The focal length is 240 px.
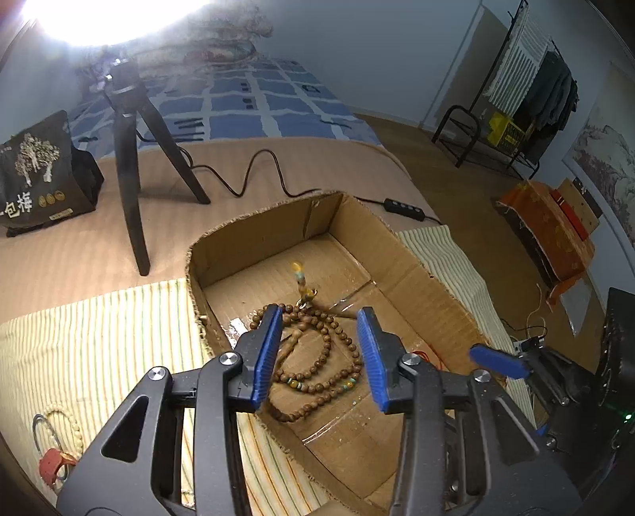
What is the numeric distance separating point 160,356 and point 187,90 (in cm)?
72.6

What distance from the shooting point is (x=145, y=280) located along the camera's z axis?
202mm

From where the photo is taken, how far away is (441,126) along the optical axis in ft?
4.857

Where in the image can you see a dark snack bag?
[36, 175]

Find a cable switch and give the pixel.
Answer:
(401, 208)

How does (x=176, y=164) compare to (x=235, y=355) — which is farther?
(x=176, y=164)

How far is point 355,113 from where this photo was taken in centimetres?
153.6

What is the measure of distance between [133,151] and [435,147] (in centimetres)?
186.8

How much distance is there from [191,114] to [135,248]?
0.411 meters

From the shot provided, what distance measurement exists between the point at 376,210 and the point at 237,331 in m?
0.253

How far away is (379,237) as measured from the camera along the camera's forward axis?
233 millimetres

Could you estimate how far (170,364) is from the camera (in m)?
0.160

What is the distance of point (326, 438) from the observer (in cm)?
15.2

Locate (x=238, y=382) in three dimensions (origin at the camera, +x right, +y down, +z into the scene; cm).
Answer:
(-2.6, 4.3, 6.8)

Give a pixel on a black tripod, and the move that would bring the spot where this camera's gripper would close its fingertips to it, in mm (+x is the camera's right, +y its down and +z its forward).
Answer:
[131,159], offset (-160, -113, 24)

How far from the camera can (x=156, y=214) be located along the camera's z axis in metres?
0.250

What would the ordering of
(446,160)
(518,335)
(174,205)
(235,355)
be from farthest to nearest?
(446,160) > (518,335) > (174,205) > (235,355)

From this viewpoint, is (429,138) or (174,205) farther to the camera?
(429,138)

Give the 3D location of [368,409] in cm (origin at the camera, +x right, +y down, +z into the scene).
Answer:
(4.3, 13.4, 17.3)

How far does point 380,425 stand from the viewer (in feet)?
0.539

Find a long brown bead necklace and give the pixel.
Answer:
(322,357)

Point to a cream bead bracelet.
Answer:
(60,429)

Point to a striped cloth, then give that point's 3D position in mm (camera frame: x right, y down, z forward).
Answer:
(119,337), at (-178, 78, 155)
